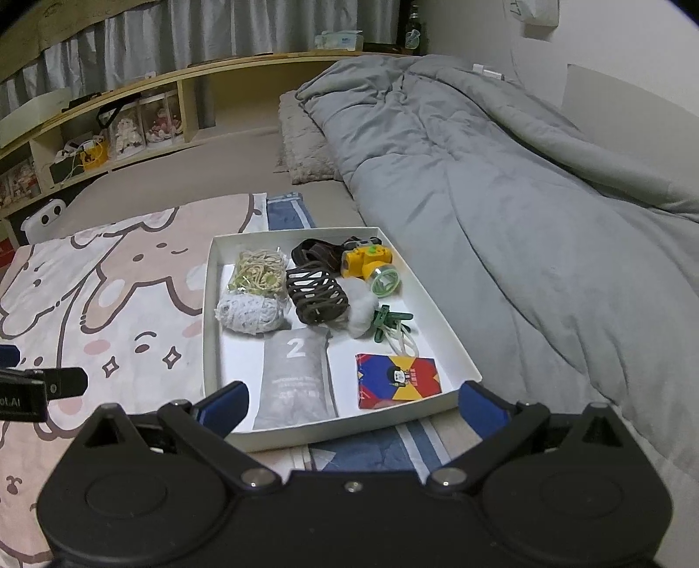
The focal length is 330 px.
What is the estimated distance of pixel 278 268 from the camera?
0.419 meters

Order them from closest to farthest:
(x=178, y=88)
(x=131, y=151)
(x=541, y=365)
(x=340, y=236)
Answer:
(x=541, y=365) → (x=340, y=236) → (x=178, y=88) → (x=131, y=151)

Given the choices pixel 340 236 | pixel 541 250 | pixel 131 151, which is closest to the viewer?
pixel 541 250

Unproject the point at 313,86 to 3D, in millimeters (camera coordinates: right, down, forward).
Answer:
(-112, -549, 688)

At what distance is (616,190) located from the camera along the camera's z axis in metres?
0.428

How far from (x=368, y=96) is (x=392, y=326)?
1.982ft

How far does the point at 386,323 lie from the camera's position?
1.319ft

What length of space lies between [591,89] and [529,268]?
0.680 meters

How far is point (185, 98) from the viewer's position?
0.852 metres

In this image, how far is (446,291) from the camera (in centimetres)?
38.2

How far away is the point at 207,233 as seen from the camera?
21.41 inches

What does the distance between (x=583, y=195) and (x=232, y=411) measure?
1.658ft

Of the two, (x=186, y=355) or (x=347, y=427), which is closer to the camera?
(x=347, y=427)

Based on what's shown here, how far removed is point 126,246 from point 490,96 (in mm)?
841

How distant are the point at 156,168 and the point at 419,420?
1046mm

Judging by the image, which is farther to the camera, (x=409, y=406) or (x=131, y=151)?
(x=131, y=151)

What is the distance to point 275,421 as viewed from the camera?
0.913 feet

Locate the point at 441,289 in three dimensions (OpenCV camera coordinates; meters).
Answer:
(0.102, -0.016, 0.388)

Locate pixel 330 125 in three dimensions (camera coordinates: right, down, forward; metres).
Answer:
(-0.061, -0.412, 0.676)

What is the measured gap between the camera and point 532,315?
0.282 metres

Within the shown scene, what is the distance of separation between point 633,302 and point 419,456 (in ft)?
0.817

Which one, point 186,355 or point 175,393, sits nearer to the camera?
point 175,393

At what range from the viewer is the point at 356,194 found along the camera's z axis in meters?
0.616
